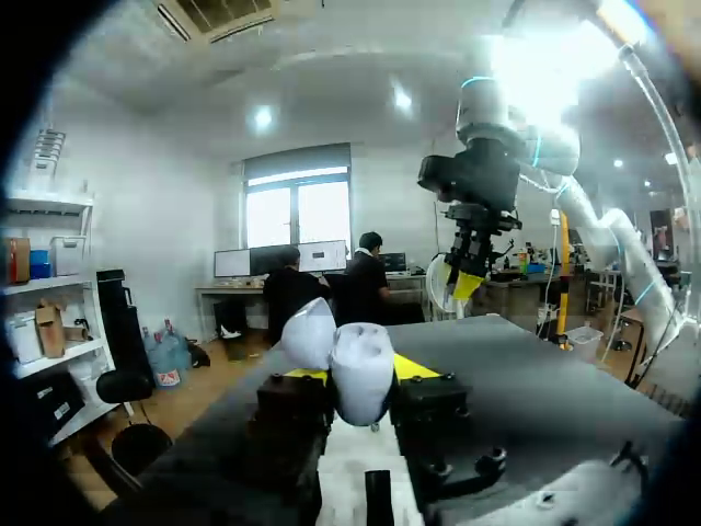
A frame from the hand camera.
Depth reading at pixel (199, 112) (feet)? No need to be exact. Tell me briefly.
=> Around 6 feet.
Find the depth of pixel (420, 114). Give it in feet. No need to be exact. Tell me briefly.
=> It's roughly 8 feet from the lens.
How much further away from here is pixel (415, 149) than pixel (250, 96) (feet)? No need to be exact. Tell me briefly.
=> 3 feet more distance.
